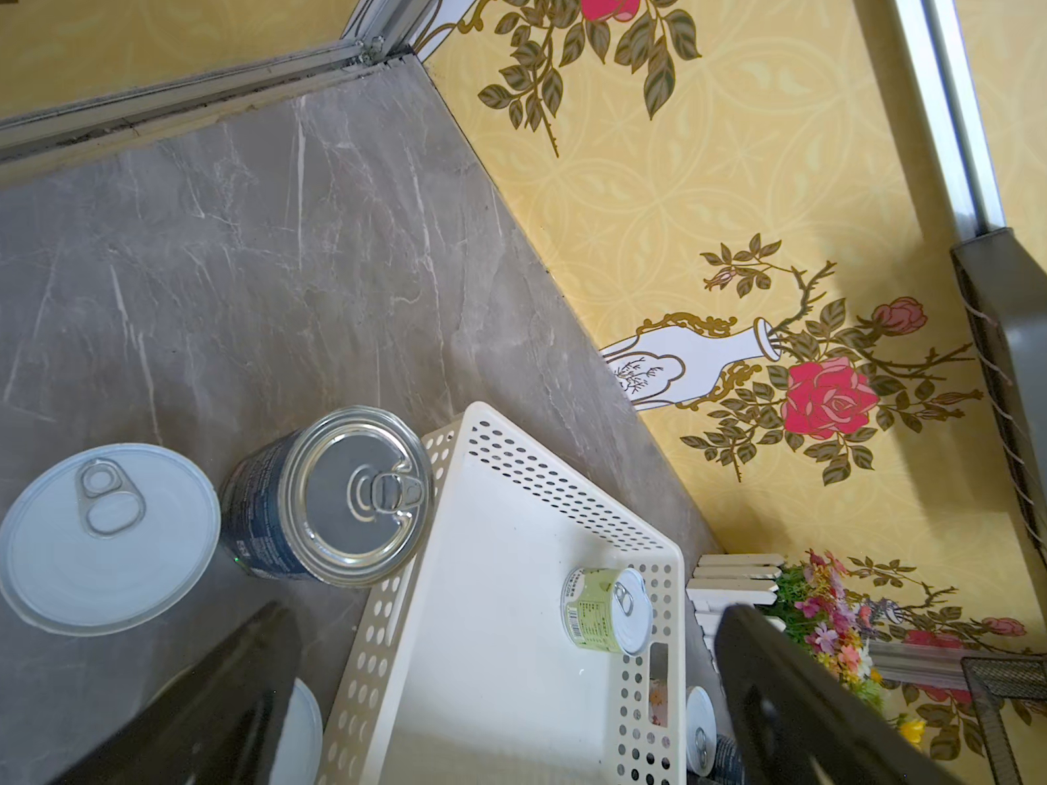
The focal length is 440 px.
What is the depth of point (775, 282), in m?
0.52
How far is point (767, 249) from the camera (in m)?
0.51
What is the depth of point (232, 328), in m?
0.31
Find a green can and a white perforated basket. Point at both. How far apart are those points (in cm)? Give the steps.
Green can: at (609, 610), depth ≈ 42.5 cm
White perforated basket: at (472, 695), depth ≈ 36.4 cm
Offset in the image plane ≈ 13.3 cm
Depth offset = 42.5 − 36.4 = 6.1 cm
Total distance = √(offset in the image plane² + depth offset²) = √(13.3² + 6.1²) = 14.6 cm
